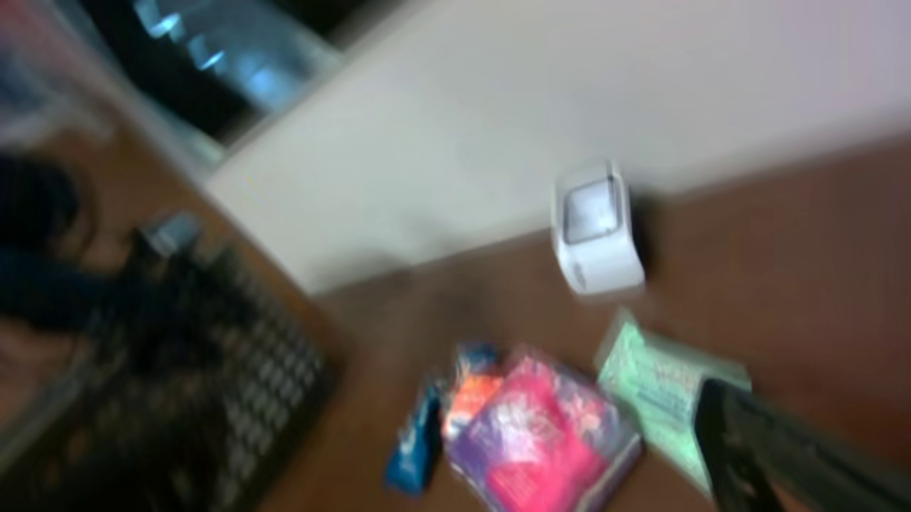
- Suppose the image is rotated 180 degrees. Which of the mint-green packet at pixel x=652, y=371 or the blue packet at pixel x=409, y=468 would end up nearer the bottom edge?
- the mint-green packet
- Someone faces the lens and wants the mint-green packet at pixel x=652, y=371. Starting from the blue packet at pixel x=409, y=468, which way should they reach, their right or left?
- left
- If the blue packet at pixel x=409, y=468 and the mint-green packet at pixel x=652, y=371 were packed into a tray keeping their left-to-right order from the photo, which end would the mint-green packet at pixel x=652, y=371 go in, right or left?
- right
